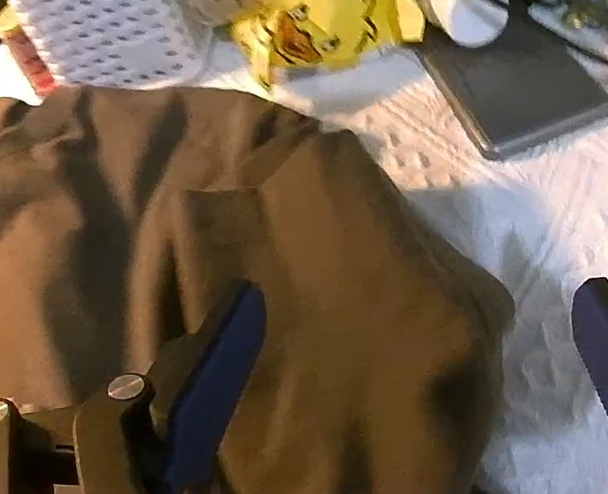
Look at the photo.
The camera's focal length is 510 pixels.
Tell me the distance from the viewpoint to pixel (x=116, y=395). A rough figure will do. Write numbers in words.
Eighty-two millimetres
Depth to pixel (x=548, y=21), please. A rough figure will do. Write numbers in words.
Two hundred fourteen millimetres
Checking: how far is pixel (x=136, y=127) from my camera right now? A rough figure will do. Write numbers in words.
Two hundred forty-one millimetres
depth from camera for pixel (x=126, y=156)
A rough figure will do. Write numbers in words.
Two hundred thirty-four millimetres
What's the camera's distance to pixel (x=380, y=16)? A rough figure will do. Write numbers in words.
Two hundred sixteen millimetres
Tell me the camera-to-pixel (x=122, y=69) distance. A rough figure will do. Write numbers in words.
Two hundred sixty millimetres
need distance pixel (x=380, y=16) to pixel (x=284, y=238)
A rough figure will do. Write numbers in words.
One hundred sixteen millimetres
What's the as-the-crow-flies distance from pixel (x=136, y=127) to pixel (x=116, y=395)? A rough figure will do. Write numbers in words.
One hundred eighty-six millimetres
